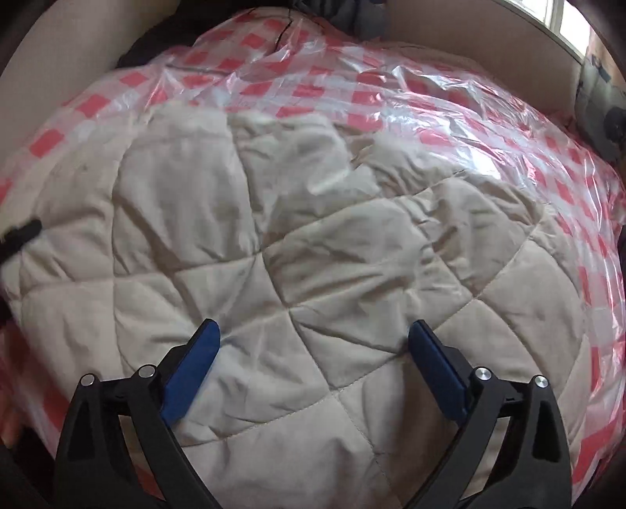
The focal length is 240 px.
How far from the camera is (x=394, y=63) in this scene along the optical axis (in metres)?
0.425

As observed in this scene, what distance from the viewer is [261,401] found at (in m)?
0.106

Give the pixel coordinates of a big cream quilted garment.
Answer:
(313, 255)

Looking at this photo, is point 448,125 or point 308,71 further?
point 308,71

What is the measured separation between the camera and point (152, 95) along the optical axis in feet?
0.949

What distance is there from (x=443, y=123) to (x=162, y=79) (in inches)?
20.67

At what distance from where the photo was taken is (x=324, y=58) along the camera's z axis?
410mm

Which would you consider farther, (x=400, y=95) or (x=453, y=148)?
(x=400, y=95)

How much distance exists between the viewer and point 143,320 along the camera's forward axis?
123mm

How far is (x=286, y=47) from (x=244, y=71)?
12.8 cm

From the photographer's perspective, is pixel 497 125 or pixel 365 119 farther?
pixel 497 125

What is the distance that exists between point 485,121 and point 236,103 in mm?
512

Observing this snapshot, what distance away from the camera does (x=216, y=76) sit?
369 mm

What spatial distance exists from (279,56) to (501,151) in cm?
49.4

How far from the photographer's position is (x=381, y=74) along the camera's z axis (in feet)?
1.332

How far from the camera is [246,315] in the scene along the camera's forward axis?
0.133 m

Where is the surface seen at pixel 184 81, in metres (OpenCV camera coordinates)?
(-0.257, -0.346, 0.337)

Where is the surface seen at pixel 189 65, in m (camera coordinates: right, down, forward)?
(-0.277, -0.427, 0.362)
